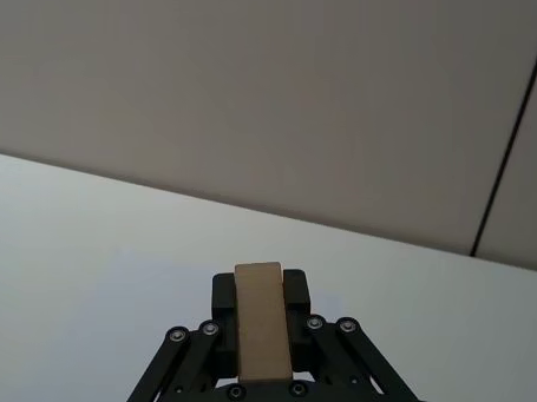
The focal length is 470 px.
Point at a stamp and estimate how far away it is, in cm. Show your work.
Location: (260, 317)
Edges: (237, 323), (286, 320)
Span in the image = √((286 - 237)² + (323 - 320)²) = 49 px
Real span ≈ 1.6 cm
Distance from the camera = focal length · real span / span in the image = 470 · 1.6 / 49 = 15.3 cm
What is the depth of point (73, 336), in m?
0.360
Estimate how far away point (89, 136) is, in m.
0.515
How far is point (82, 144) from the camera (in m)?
0.525
